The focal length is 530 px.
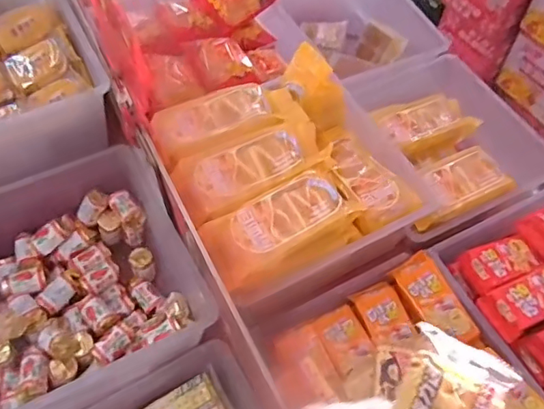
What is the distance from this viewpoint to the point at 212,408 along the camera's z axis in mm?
649

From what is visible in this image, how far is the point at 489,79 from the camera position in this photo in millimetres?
1844

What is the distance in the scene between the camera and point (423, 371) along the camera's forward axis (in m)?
0.26

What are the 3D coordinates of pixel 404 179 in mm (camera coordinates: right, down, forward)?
(179, -34, 719)

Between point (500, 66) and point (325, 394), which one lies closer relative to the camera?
point (325, 394)

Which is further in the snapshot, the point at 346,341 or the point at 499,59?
the point at 499,59

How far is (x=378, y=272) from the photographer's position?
2.304 ft

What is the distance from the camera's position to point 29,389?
609mm

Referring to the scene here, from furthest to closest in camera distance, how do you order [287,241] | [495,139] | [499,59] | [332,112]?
1. [499,59]
2. [495,139]
3. [332,112]
4. [287,241]

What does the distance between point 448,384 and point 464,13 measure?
1.79 metres

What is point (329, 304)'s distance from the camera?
0.69 meters

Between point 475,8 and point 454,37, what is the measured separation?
5.86 inches

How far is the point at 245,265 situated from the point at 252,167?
132mm

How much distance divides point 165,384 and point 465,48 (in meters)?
1.63

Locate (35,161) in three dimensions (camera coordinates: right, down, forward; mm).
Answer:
(-302, -56, 682)

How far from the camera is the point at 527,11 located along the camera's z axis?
1.63 m

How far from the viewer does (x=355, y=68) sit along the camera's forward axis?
1050 mm

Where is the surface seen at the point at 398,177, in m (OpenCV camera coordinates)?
(0.168, -0.036, 0.704)

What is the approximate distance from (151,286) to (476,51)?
1.54 metres

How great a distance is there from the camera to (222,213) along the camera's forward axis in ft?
2.04

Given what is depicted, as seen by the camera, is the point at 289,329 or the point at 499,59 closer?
the point at 289,329

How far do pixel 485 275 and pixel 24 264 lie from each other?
0.60 meters

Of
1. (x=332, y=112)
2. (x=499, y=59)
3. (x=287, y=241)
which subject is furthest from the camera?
(x=499, y=59)
